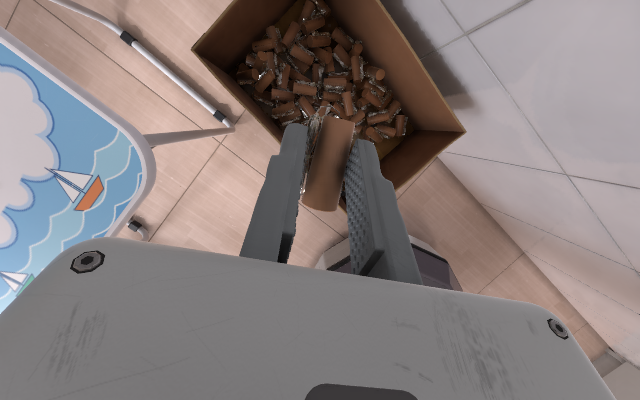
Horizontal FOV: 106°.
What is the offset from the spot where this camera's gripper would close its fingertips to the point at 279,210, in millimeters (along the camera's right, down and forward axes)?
(-17, 40, -67)

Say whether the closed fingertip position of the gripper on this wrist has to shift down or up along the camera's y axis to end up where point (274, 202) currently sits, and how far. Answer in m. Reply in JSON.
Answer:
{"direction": "down", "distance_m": 0.038}

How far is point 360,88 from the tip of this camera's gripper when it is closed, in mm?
475

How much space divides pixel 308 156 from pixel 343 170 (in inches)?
0.80

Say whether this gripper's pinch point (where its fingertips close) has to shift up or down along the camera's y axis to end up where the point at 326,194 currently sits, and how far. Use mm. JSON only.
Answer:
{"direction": "down", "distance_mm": 34}

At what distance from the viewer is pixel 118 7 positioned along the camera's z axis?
65.8 cm

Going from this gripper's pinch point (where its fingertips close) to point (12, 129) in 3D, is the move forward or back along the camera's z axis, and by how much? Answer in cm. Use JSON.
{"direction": "forward", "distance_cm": 5.8}

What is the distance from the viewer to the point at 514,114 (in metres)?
0.395

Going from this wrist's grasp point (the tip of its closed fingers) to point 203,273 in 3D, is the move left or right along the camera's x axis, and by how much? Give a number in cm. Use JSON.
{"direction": "left", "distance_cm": 2.5}

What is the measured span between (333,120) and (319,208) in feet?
0.152

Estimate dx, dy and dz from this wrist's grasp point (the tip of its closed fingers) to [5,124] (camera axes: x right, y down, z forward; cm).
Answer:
(-26.3, -2.5, 5.7)

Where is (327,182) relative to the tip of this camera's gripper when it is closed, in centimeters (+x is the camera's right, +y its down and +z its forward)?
(0.0, 2.8, -1.3)

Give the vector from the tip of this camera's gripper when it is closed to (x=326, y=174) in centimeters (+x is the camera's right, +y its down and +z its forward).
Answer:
(-0.1, 2.3, -1.4)

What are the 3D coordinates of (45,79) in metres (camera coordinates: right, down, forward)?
(-0.218, -0.095, 0.191)

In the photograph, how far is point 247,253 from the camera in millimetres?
62

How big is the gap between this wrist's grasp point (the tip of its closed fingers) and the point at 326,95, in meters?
0.439

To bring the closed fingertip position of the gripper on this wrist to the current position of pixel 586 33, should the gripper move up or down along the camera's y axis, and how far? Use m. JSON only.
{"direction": "up", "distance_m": 0.123}

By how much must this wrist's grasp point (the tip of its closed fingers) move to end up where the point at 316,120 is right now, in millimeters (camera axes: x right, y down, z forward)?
(-6, -4, -17)

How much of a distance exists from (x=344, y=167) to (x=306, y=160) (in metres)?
0.021

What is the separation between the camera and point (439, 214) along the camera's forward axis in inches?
36.59
